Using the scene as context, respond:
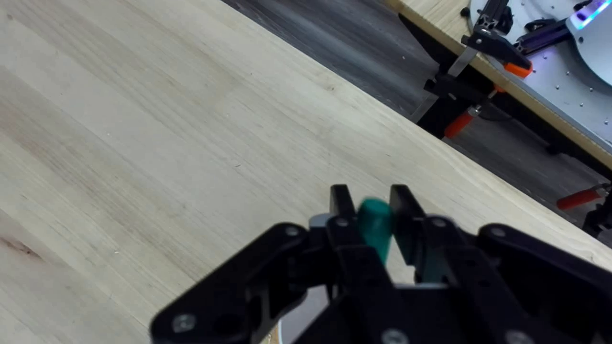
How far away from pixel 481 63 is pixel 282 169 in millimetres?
394

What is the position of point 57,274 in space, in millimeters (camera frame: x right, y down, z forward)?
(-182, 74, 254)

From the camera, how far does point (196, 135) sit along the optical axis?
31.4 cm

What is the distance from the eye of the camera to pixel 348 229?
12.3 centimetres

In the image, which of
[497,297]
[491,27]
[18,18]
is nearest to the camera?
[497,297]

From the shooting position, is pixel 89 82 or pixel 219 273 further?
pixel 89 82

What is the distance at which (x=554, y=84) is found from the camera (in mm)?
518

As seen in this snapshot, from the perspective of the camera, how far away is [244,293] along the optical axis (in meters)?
0.091

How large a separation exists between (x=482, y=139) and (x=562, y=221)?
106.0 cm

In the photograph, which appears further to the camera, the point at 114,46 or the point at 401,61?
the point at 401,61

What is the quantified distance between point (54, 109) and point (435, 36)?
0.501 m

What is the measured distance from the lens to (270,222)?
0.290 meters

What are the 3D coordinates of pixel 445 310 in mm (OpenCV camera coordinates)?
(34, 35, 88)

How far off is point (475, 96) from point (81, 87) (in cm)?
54.8

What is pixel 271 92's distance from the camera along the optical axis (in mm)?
344

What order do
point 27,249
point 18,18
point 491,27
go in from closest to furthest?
point 27,249 < point 18,18 < point 491,27

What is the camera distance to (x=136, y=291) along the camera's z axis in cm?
25.6

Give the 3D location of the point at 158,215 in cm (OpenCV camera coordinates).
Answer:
(-12.0, 3.4, 28.1)

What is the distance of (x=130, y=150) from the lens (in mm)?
300

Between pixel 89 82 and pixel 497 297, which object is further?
pixel 89 82

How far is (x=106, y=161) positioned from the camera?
11.56 inches

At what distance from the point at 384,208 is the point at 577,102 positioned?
51.1 cm

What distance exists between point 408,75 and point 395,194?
1.343 metres
